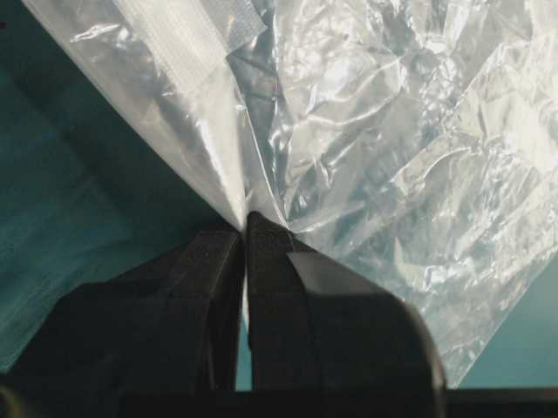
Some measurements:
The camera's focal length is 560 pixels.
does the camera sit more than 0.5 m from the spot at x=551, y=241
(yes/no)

no

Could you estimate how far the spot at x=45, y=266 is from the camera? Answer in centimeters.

13.3 cm

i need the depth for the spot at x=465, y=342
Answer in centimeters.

22.4 cm

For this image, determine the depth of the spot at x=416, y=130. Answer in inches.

7.6 in

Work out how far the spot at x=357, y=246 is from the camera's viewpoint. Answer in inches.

7.3 in

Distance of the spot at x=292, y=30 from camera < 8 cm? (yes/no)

no

